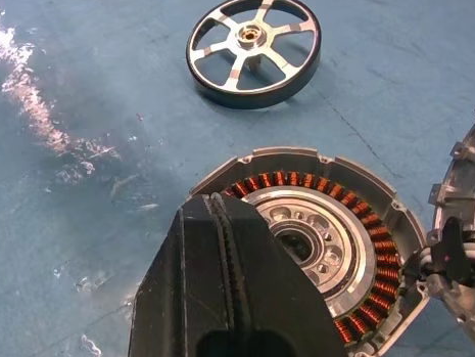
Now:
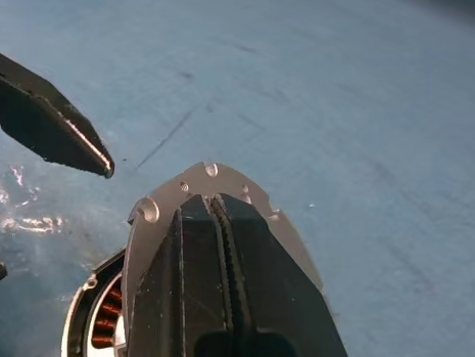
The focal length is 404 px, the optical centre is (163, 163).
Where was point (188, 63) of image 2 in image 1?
hidden
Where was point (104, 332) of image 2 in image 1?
hidden
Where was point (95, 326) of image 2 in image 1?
hidden
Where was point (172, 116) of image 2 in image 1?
hidden
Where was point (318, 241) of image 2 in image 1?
hidden
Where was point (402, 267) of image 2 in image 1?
out of view
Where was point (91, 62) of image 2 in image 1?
hidden
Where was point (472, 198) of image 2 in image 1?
out of view
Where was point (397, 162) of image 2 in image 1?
out of view
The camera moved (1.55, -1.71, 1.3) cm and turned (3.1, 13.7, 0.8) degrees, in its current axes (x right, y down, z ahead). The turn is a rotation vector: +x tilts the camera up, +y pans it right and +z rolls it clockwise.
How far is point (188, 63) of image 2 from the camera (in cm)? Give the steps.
Match in image 1: hidden, so can't triangulate
Depth by eye ≈ 34.9 cm
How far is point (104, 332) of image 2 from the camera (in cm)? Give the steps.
Match in image 1: hidden, so can't triangulate
Depth by eye ≈ 14.8 cm
